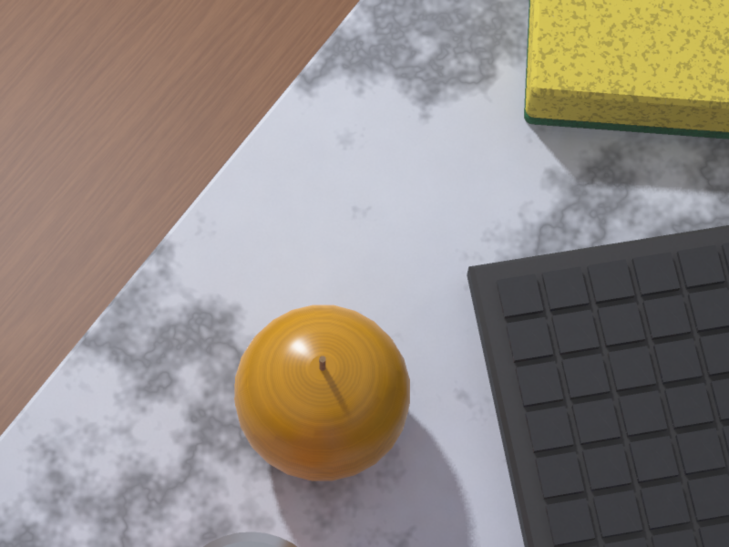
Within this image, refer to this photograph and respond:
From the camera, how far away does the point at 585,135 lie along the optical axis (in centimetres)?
79.4

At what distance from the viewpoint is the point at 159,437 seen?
74.2cm

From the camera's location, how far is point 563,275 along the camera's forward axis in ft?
2.469

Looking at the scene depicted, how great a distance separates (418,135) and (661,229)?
11.1 centimetres

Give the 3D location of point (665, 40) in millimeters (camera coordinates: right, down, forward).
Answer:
(127, -98, 776)

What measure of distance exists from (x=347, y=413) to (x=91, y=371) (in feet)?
0.407

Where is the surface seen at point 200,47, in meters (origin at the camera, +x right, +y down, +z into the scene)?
(-0.147, -0.202, 1.655)

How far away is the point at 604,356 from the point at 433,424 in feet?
0.244

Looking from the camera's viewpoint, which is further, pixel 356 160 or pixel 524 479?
pixel 356 160

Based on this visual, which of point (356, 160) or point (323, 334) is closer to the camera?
point (323, 334)

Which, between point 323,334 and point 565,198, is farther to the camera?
point 565,198

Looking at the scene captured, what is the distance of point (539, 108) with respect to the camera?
2.560 ft

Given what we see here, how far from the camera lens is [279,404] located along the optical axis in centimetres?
68.8

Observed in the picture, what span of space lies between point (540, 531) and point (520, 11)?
0.237m

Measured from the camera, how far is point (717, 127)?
2.572 feet

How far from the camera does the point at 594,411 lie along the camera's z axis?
2.402 feet

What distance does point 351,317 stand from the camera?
705mm

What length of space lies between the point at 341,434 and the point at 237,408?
0.046 m

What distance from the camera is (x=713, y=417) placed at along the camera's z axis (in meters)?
0.736

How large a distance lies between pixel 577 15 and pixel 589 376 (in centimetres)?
15.6

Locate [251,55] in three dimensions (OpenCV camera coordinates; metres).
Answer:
(-0.102, -0.196, 1.653)
